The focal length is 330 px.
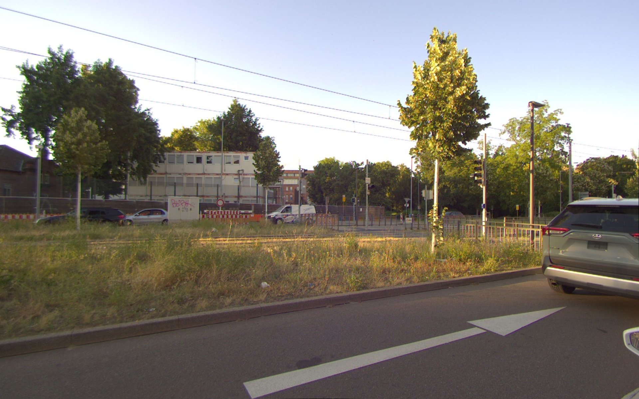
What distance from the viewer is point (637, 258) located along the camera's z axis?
4.32m

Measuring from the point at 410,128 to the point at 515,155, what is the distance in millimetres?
62164

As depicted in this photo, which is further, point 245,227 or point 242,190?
point 242,190

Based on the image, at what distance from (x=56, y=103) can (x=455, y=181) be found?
59.7m

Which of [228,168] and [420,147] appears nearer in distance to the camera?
[420,147]

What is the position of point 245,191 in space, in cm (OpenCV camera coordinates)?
(-1009, -136, 4297)

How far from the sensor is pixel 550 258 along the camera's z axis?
17.0 ft

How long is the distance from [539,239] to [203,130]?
68.0 m

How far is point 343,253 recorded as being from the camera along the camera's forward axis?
779 centimetres

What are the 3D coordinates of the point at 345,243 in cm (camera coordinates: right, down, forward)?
(68, 117, 953)

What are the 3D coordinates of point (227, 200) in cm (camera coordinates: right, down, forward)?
(-1016, -11, 3531)

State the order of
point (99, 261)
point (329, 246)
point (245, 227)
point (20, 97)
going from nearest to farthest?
point (99, 261) → point (329, 246) → point (245, 227) → point (20, 97)

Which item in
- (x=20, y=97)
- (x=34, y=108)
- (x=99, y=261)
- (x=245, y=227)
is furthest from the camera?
(x=34, y=108)

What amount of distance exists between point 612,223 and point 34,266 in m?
9.08

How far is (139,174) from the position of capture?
42601mm

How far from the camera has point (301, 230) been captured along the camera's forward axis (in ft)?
59.6

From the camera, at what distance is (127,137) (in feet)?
114

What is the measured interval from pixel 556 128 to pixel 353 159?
127ft

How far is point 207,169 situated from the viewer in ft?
141

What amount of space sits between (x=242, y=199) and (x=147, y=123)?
1408 centimetres

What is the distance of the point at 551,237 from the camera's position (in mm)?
5212

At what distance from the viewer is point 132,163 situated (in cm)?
4261
